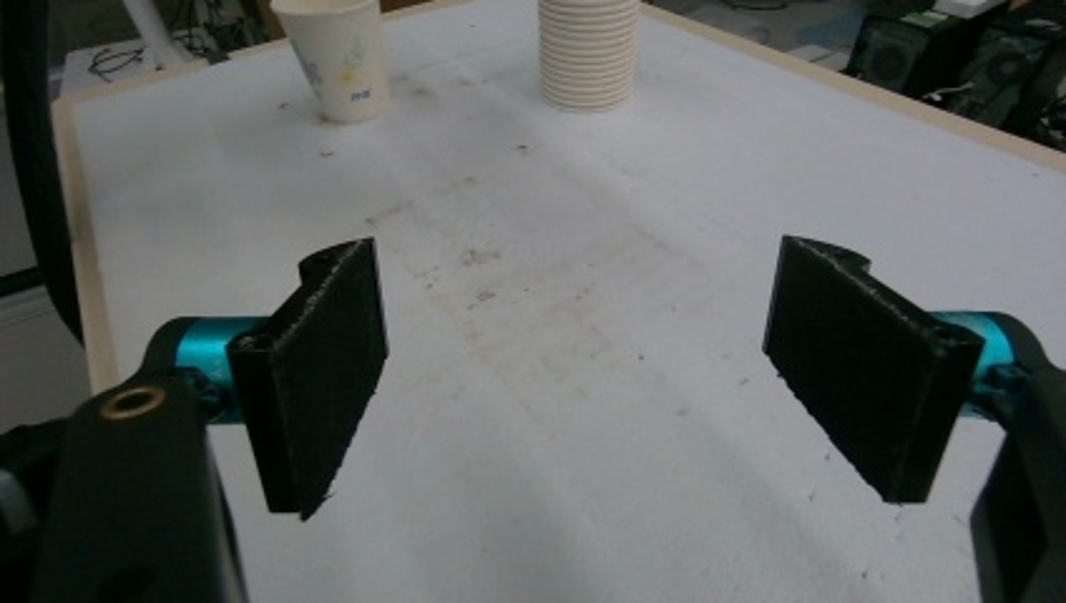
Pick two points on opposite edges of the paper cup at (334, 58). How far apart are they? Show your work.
True span ≈ 5.8 cm
Opposite edges: (299, 63), (382, 53)
Span in the image = √((382 − 299)² + (63 − 53)²) = 84 px
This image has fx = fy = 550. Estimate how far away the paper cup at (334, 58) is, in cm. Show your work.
Depth = focal length × true span ÷ span in the image = 550 × 5.8 ÷ 84 = 38.0 cm
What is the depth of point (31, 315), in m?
1.16
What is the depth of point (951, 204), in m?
0.32
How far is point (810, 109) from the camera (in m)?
0.40
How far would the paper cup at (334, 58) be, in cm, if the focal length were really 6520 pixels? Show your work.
Depth = focal length × true span ÷ span in the image = 6520 × 5.8 ÷ 84 = 450.2 cm
